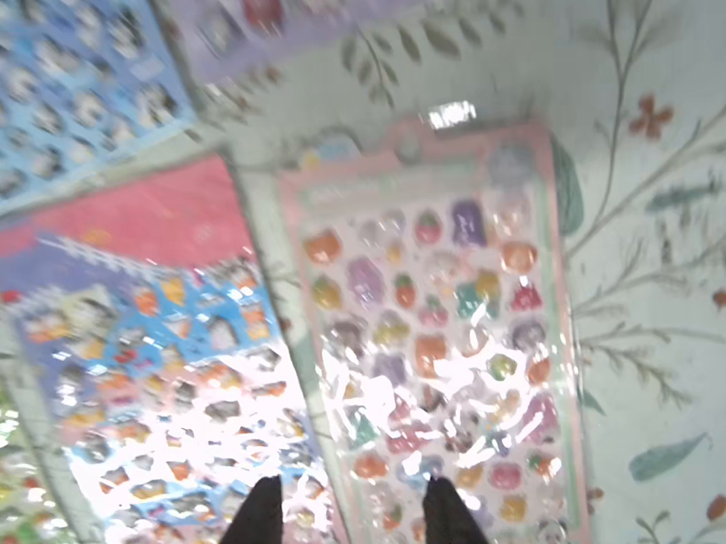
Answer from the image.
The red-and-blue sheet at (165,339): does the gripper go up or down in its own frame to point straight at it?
For pointing at the red-and-blue sheet at (165,339), the required vertical shift in the gripper frame is down.
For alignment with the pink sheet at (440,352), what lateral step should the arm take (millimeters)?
Laterally, the pink sheet at (440,352) lies away from the gripper tips by 30 mm right.
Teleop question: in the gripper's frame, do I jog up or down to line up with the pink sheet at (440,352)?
For pointing at the pink sheet at (440,352), the required vertical shift in gripper coordinates is down.
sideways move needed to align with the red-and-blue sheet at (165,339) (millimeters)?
Measured left/right from the fingertips, the red-and-blue sheet at (165,339) sits 75 mm left.
